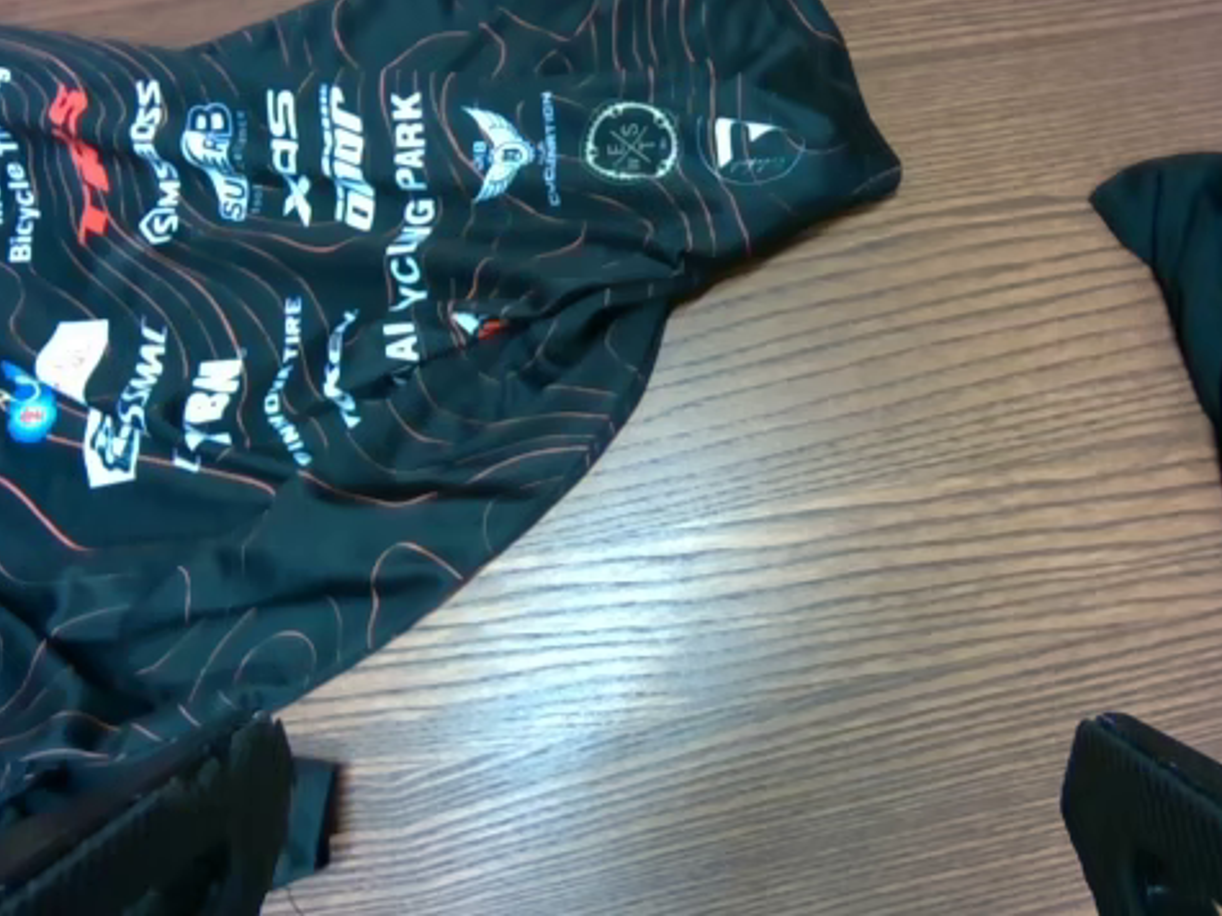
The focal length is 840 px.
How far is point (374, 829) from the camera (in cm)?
30.4
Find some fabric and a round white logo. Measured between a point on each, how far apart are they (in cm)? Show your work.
Fabric: at (281, 263), depth ≈ 35.1 cm
Round white logo: at (629, 147), depth ≈ 36.3 cm
Offset in the image plane ≈ 15.5 cm
Depth offset = 36.3 − 35.1 = 1.2 cm
Total distance = √(offset in the image plane² + depth offset²) = √(15.5² + 1.2²) = 15.5 cm
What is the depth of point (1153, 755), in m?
0.080
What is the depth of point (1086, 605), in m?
0.328
